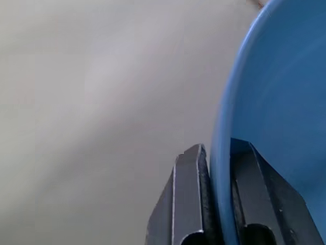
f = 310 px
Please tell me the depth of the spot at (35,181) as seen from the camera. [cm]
14.0 cm
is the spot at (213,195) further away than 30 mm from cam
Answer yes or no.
yes
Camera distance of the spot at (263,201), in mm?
64 mm
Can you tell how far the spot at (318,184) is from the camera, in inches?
4.8 in
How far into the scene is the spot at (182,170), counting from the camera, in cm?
7.6 cm
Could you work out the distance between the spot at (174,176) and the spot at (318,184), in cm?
7.6 cm
